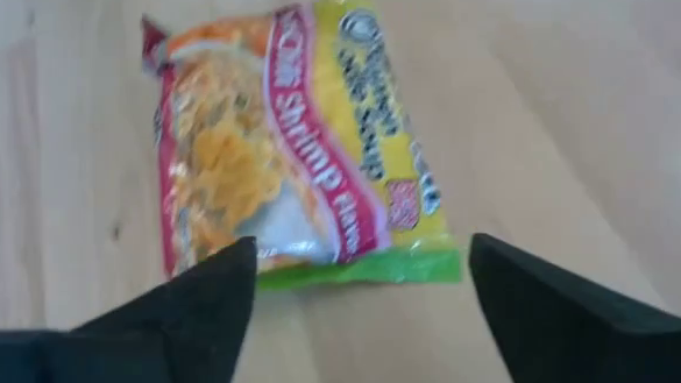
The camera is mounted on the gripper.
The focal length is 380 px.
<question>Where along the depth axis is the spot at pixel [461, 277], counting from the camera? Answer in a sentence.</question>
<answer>Looking through the camera, the spot at pixel [461, 277] is about 15.9 centimetres away.</answer>
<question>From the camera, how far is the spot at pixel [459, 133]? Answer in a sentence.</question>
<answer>The z-distance from the camera to the spot at pixel [459, 133] is 19.0 centimetres.</answer>
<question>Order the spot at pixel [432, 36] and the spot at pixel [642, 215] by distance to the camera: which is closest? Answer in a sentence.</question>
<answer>Of the spot at pixel [432, 36] and the spot at pixel [642, 215], the lower depth value goes to the spot at pixel [642, 215].</answer>
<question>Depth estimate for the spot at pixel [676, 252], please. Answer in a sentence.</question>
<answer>The spot at pixel [676, 252] is at a depth of 16.9 centimetres.</answer>
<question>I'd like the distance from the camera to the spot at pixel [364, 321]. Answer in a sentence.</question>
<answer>The distance between the lens and the spot at pixel [364, 321] is 14.9 centimetres.</answer>
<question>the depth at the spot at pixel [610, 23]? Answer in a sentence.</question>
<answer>Relative to the camera, the spot at pixel [610, 23] sits at a depth of 22.8 centimetres.</answer>
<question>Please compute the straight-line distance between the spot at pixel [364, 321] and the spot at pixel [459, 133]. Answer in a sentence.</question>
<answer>The actual distance between the spot at pixel [364, 321] and the spot at pixel [459, 133] is close to 10.2 centimetres.</answer>
